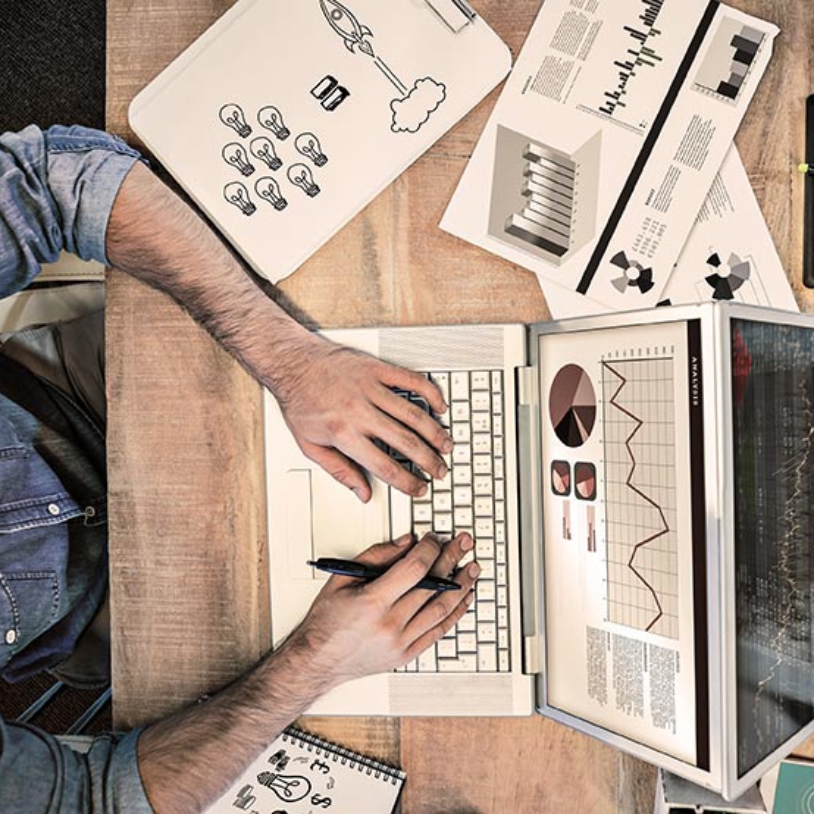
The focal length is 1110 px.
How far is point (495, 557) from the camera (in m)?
0.990
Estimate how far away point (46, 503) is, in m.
1.035
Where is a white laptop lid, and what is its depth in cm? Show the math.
Pixel: (775, 537)
Edges: (753, 783), (775, 312)
Size in the image = sqrt((775 - 753)^2 + (783 - 312)^2) = 472 px
Actual size ≈ 37.5 cm
Depth = focal length * actual size / size in the image = 1110 * 37.5 / 472 = 88.2 cm
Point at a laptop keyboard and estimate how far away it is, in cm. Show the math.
Pixel: (472, 517)
Edges: (472, 371), (472, 670)
Size in the image = 670 - 371 = 299 px
Actual size ≈ 26.7 cm
Depth = focal length * actual size / size in the image = 1110 * 26.7 / 299 = 99.1 cm
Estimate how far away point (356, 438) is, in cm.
98.0
